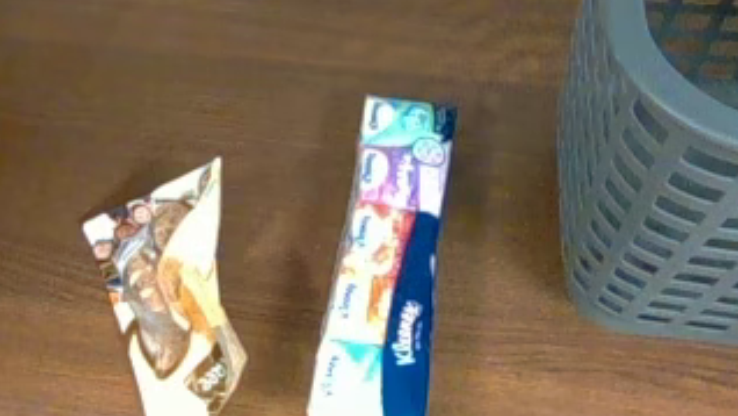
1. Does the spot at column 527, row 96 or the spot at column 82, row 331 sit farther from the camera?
The spot at column 527, row 96.
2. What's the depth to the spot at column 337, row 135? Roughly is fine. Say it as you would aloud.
Sixty-six centimetres.
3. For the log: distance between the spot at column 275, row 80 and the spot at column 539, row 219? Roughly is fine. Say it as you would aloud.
Twenty-seven centimetres.
